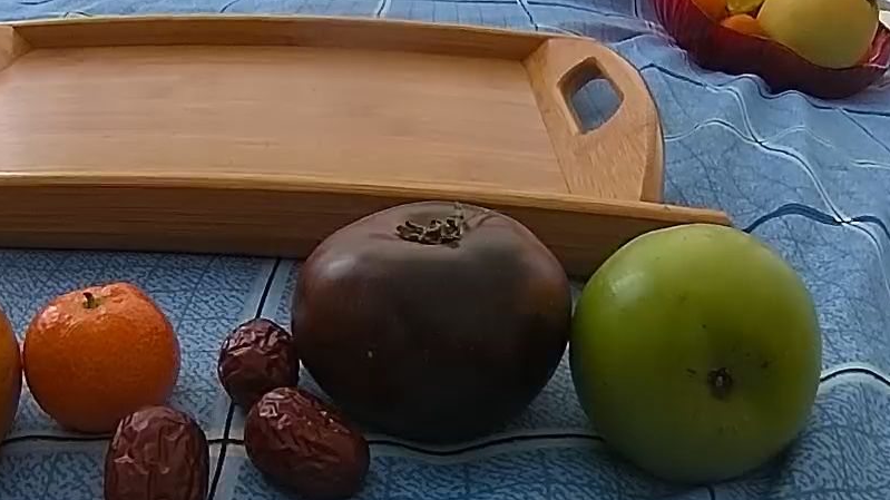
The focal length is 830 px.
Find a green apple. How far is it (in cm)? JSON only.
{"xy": [697, 352], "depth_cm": 15.9}
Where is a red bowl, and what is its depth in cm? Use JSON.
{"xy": [764, 57], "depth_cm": 51.0}
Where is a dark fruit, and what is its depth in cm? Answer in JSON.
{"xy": [430, 324], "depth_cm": 17.2}
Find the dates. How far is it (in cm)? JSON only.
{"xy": [157, 474], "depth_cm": 15.3}
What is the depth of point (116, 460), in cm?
15.5
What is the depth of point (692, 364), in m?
0.160
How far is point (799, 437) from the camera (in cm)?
17.4
